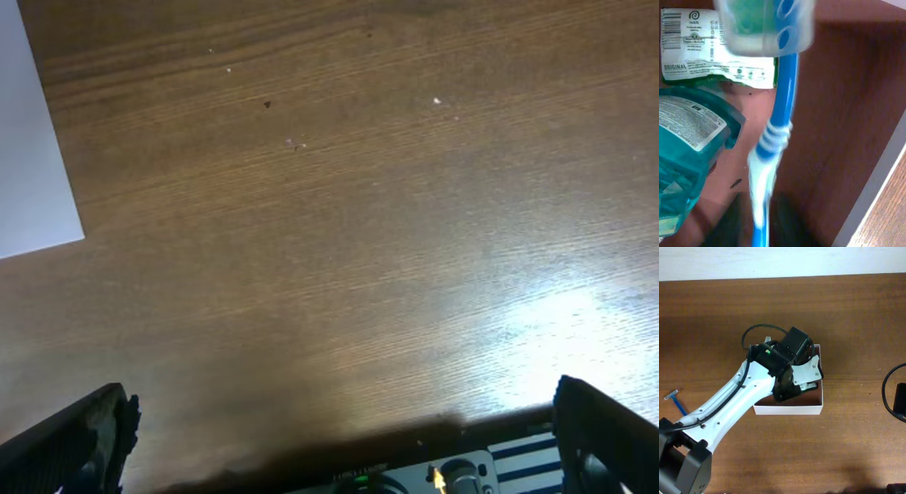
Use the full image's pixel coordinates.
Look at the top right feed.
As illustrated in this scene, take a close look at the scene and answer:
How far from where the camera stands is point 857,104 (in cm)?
19.0

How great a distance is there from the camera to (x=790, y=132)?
20.0 centimetres

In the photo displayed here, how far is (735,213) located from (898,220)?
0.200 metres

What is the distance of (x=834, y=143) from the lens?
0.201m

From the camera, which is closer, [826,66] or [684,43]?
[684,43]

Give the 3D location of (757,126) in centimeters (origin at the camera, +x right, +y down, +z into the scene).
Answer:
(-2.3, 0.3, 19.9)

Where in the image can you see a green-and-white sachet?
[717,44]

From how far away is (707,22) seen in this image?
140mm

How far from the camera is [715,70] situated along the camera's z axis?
0.162 m

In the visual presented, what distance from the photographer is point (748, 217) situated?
0.729ft

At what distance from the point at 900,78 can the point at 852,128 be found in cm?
6.1

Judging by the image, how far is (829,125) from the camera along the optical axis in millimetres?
197

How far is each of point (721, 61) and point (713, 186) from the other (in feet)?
0.411

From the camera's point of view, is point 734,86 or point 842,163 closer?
point 842,163

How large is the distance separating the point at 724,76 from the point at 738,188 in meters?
0.111

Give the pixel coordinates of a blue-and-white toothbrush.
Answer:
(772, 148)

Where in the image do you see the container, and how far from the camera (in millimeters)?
(899,143), 105 millimeters

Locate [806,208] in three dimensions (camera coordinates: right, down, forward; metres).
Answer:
(0.022, 0.079, 0.211)

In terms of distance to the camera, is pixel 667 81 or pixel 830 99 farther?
pixel 830 99

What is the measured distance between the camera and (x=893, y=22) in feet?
0.399
